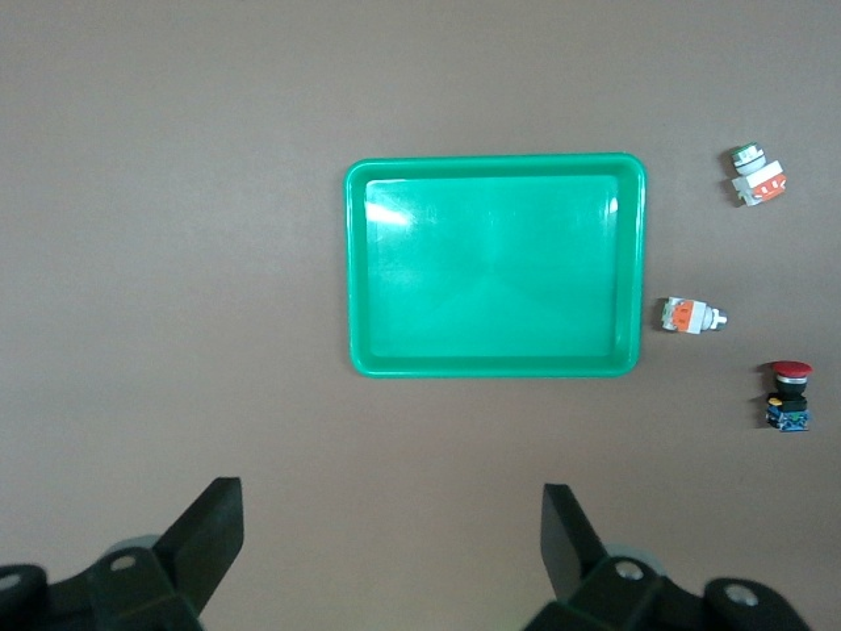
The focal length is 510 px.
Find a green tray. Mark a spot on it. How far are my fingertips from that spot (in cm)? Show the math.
Where the fingertips would meet: pixel (392, 513), depth ≈ 16.4 cm
Green tray: pixel (494, 266), depth ≈ 60.7 cm
Ahead = object depth - fingertip depth = 60.7 - 16.4 = 44.3 cm
Right of the fingertips ≈ 9.4 cm
Down from the fingertips ≈ -12.8 cm
Total distance = sqrt(ahead^2 + right^2 + down^2) = sqrt(44.3^2 + 9.4^2 + (-12.8)^2) = 47.1 cm
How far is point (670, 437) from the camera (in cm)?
63.1
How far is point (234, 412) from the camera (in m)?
0.65
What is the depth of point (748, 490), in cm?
63.7
